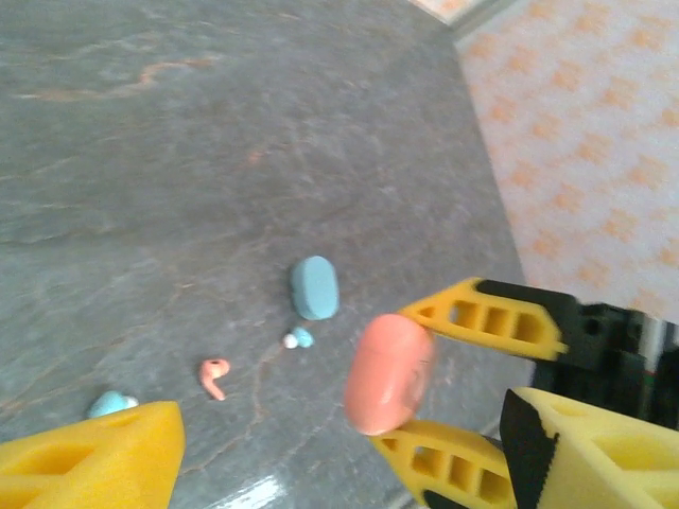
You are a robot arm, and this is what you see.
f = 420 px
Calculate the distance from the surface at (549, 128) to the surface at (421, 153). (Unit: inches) 12.4 inches
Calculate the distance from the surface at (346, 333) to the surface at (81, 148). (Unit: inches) 11.1 inches
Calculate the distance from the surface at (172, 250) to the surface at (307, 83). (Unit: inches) 10.9 inches
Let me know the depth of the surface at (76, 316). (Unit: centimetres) 27.0 centimetres
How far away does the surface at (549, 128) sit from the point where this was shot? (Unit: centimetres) 77.4 centimetres
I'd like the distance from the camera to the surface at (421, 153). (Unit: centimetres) 63.1 centimetres
